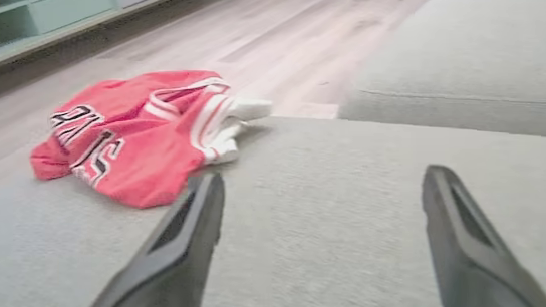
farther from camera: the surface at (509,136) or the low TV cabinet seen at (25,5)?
The low TV cabinet seen at (25,5).

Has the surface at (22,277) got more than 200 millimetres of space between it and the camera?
Yep.

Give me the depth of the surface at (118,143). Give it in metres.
Approx. 0.46 metres.

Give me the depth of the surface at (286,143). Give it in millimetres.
Approx. 467 millimetres.

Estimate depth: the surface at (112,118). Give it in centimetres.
Approx. 48 centimetres.

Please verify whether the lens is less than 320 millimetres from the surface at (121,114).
Nope.

